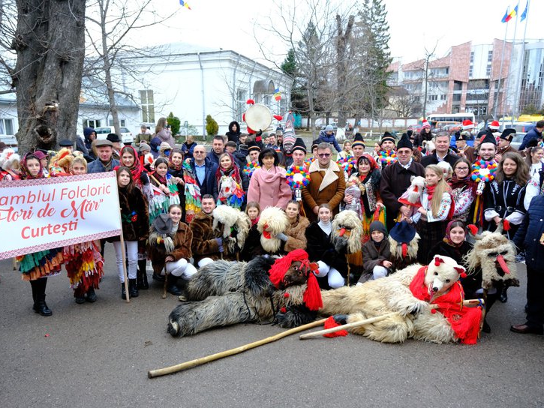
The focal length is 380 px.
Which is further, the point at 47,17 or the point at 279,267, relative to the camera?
the point at 47,17

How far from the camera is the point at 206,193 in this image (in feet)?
20.9

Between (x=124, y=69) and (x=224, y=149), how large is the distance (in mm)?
4807

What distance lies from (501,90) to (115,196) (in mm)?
50213

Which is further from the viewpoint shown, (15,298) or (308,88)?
(308,88)

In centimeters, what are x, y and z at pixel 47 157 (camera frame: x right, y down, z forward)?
(-402, -84, 674)

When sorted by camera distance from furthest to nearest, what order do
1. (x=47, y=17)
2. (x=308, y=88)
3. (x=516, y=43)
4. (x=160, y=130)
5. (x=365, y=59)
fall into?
1. (x=516, y=43)
2. (x=365, y=59)
3. (x=308, y=88)
4. (x=160, y=130)
5. (x=47, y=17)

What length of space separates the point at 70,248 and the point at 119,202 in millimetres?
851

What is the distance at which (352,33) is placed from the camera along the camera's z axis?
15.4 metres

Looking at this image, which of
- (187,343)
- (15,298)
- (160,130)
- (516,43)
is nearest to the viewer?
(187,343)

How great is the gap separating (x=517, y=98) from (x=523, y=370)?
42760mm

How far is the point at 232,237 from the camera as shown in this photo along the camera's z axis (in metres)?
5.46

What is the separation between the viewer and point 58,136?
7269mm

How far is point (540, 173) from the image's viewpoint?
5018mm

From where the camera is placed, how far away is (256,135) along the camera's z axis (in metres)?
9.99

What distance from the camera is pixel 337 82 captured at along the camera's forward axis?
15.5 m

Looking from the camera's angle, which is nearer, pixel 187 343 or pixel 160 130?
pixel 187 343

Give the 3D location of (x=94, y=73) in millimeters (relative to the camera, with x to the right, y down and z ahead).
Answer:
(-4617, -3392, 9865)

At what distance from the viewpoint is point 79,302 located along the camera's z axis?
4990 millimetres

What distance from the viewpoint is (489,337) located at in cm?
426

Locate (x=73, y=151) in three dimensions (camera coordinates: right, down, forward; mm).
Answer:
(-3362, -884, 6409)

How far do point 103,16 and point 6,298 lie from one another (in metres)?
8.73

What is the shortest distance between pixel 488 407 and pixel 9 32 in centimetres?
943
